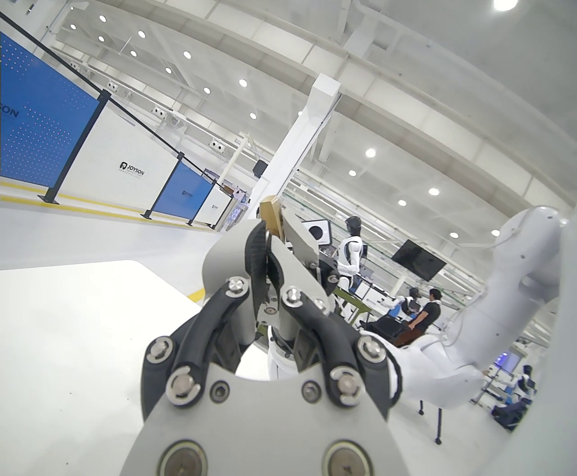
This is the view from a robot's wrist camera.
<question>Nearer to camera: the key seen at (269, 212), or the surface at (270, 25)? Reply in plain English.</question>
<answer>The key seen at (269, 212) is nearer.</answer>
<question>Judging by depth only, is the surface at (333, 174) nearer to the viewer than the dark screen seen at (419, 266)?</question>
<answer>No</answer>
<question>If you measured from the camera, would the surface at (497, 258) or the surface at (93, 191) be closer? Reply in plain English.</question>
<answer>The surface at (497, 258), I think.</answer>
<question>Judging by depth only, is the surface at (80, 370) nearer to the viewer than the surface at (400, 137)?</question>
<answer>Yes</answer>
